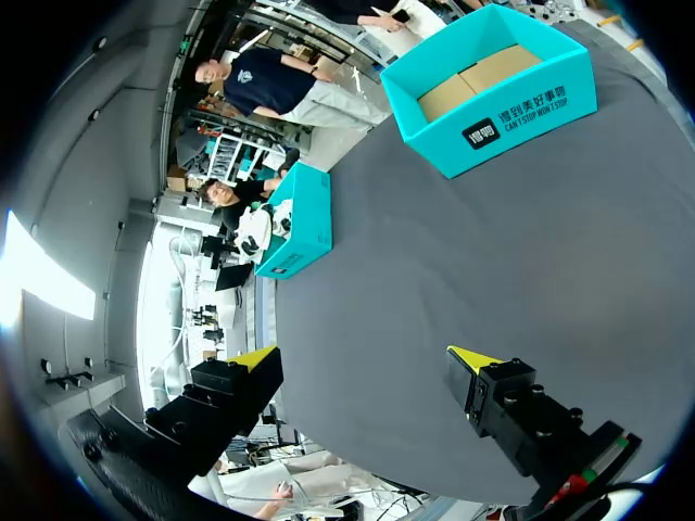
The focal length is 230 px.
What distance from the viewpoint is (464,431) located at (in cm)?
29.7

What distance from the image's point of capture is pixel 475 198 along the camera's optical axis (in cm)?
36.1

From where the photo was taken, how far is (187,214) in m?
3.800

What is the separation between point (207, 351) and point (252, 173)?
11.320ft

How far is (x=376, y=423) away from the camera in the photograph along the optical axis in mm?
447

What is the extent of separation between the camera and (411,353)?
420mm

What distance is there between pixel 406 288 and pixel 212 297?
167.03 inches

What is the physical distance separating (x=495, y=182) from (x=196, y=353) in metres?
4.849

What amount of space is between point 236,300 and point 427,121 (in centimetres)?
201.0

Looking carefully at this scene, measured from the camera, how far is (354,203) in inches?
24.81

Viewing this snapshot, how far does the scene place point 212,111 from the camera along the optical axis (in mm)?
2055

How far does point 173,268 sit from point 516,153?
0.991 metres

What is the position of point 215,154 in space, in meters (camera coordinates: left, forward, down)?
(2.363, 2.723, -1.786)

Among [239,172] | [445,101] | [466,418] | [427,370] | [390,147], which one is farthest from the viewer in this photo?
[239,172]

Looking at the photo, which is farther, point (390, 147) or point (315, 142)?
point (315, 142)

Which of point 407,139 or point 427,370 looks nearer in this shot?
point 407,139

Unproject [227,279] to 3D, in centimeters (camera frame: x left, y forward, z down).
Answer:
(100.2, 145.1, 8.9)

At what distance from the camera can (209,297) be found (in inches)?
136.34

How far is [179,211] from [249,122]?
281.7 cm

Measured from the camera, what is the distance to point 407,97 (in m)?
0.435

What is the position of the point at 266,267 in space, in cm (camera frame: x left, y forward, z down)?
(35.4, 77.1, 0.1)

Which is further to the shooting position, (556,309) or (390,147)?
(390,147)

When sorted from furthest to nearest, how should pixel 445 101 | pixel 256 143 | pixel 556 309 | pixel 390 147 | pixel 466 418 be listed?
pixel 256 143 → pixel 390 147 → pixel 445 101 → pixel 466 418 → pixel 556 309
